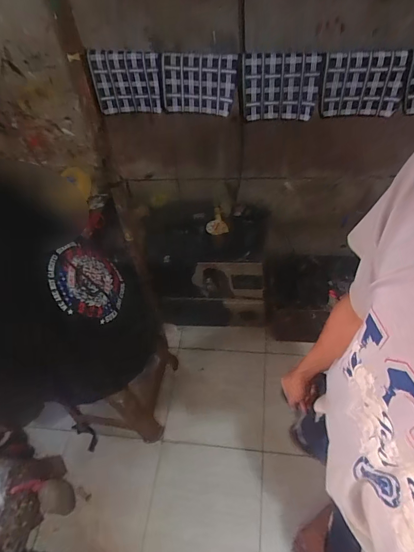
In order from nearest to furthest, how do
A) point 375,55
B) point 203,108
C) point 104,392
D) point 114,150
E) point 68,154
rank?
point 375,55 → point 203,108 → point 104,392 → point 114,150 → point 68,154

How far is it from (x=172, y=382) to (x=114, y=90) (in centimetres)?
121.5

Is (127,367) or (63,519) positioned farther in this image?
(63,519)

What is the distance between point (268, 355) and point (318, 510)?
616 mm

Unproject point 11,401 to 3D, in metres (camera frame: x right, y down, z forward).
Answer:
(-0.538, 0.347, 0.982)

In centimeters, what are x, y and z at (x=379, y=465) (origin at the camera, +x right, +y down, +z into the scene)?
(14.7, 16.1, 30.3)

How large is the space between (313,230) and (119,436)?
1.230 m

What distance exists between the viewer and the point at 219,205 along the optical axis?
1.528 meters

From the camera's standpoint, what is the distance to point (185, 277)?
4.995 ft

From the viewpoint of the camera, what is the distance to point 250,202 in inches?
58.16

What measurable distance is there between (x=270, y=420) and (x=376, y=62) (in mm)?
1299

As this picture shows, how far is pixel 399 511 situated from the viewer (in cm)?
30.7

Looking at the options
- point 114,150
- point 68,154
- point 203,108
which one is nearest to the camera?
point 203,108

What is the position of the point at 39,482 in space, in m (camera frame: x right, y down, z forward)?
(-0.594, 0.730, 1.266)

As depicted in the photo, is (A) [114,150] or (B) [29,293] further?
(A) [114,150]

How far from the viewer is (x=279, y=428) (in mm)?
1471

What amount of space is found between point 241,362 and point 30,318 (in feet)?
3.272

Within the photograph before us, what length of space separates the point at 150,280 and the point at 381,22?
43.72 inches

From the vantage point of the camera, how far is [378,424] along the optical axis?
12.29 inches

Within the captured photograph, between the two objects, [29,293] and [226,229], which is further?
[226,229]

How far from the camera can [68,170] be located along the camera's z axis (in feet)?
4.940

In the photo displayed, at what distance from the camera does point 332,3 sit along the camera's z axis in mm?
883

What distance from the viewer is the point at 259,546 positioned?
1.294 metres
